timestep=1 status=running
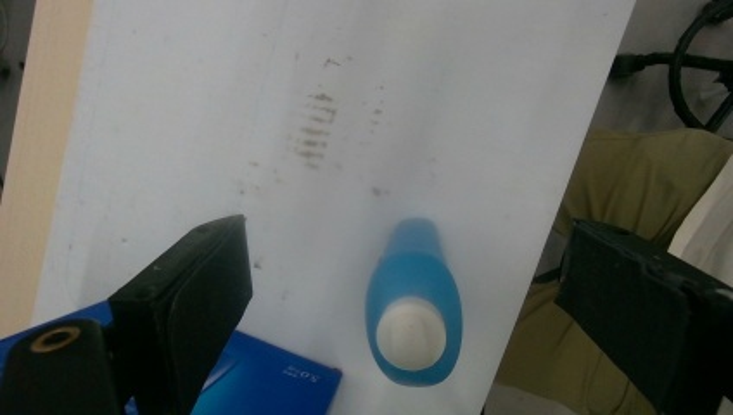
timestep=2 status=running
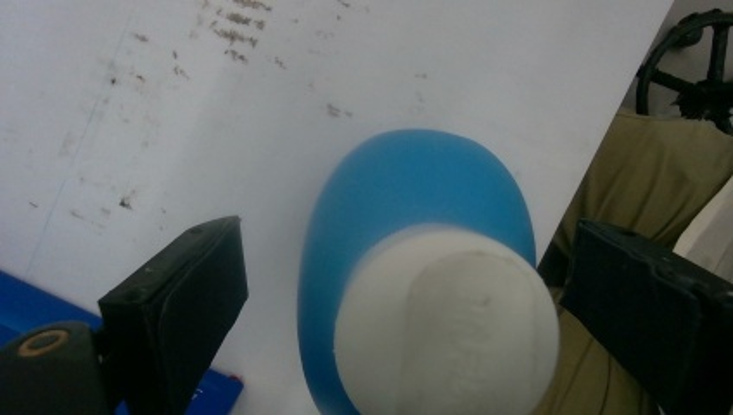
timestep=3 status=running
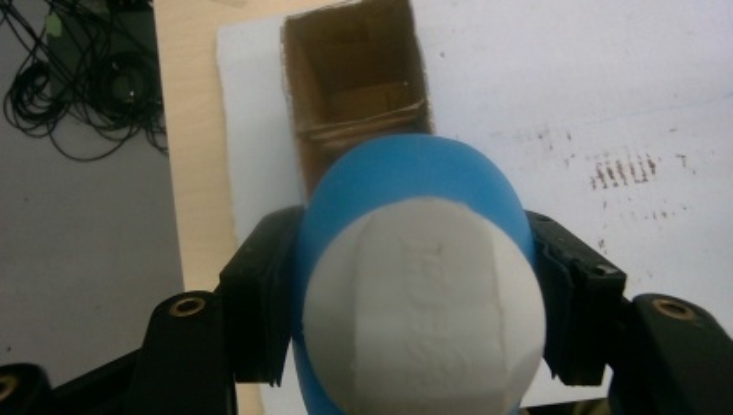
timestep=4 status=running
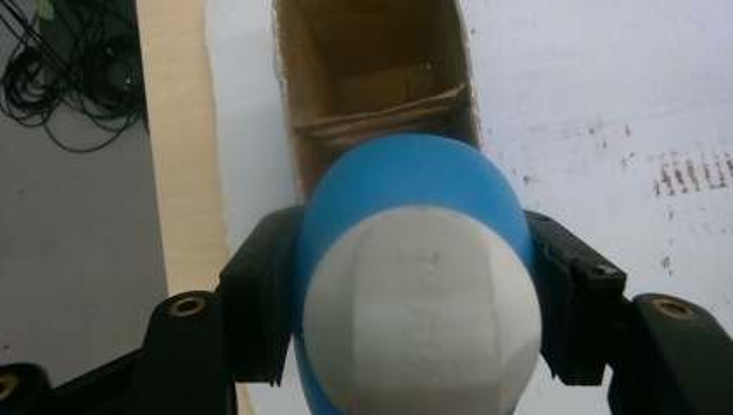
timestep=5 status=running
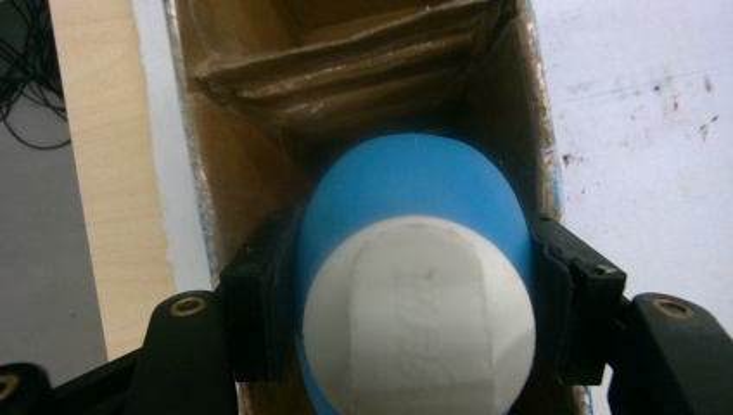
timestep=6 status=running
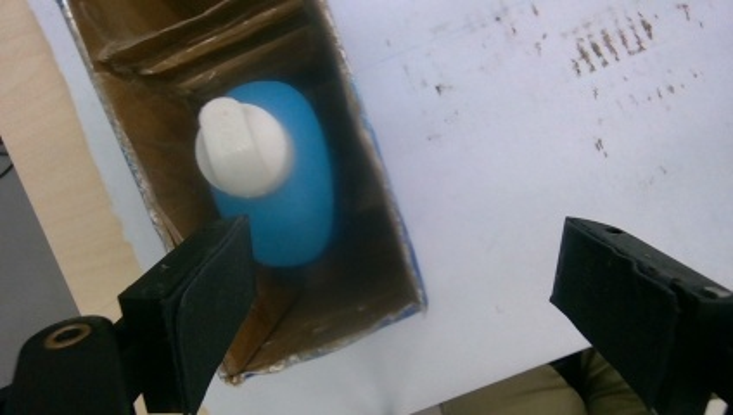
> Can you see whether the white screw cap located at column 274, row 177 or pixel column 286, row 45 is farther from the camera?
Pixel column 286, row 45.
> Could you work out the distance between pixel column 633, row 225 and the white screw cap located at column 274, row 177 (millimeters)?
324 mm.
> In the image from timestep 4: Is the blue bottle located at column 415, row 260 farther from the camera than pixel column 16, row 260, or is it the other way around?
Pixel column 16, row 260.
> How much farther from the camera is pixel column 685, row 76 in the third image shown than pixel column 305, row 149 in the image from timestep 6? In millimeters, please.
268 mm.
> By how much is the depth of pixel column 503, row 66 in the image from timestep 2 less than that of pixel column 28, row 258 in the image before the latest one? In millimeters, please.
837 mm.
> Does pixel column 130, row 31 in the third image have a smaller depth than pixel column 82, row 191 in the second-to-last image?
No.
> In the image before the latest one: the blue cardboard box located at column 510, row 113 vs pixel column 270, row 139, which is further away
Pixel column 270, row 139.
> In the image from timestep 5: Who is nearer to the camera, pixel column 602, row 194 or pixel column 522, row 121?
Pixel column 522, row 121.
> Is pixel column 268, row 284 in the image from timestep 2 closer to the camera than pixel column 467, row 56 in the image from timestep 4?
No.
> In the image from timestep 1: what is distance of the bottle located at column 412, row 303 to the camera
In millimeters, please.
177 mm.
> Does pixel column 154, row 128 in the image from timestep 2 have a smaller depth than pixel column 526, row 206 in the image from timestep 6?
Yes.
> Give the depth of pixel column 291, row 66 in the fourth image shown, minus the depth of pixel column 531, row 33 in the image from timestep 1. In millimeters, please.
-98 mm.
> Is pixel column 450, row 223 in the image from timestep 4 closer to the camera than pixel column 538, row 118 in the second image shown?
Yes.
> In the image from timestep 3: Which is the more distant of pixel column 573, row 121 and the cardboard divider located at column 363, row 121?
Pixel column 573, row 121.
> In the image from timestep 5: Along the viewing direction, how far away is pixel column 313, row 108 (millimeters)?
179 mm.
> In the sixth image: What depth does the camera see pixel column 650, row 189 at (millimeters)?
319 mm.
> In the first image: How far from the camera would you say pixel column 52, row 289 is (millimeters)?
426 mm.
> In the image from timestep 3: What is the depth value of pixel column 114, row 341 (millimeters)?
1176 mm.
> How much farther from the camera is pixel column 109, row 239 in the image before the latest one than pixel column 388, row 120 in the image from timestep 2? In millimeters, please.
83 mm.
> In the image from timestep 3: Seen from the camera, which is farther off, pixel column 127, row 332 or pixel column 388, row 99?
Pixel column 127, row 332.
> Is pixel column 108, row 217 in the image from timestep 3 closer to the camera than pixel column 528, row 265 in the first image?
No.
